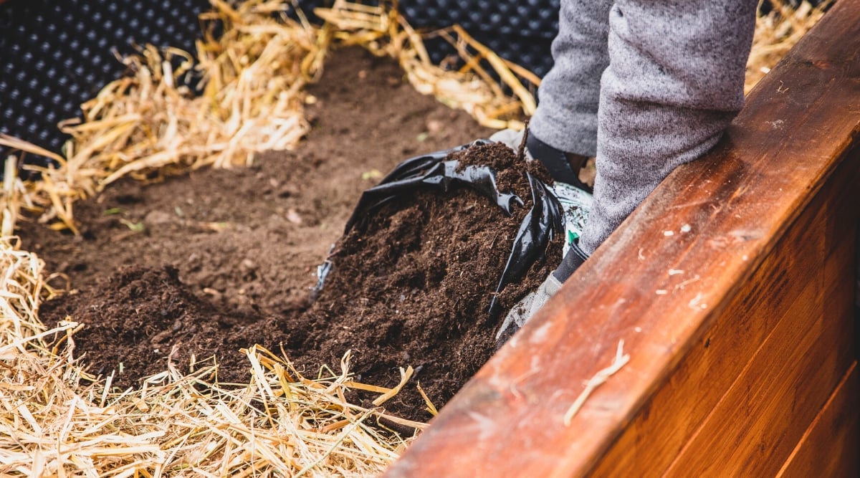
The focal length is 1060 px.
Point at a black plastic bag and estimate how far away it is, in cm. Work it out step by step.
Pixel: (481, 184)
Edge pixels: (365, 190), (562, 227)
Size in the image = sqrt((562 - 365)^2 + (227 - 190)^2) = 200 px
Real size: about 25.0 cm
Distance = focal length * real size / size in the image = 1060 * 25.0 / 200 = 132.5 cm
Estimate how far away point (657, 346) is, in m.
0.900
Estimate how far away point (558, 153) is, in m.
1.394
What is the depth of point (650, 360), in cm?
89.2
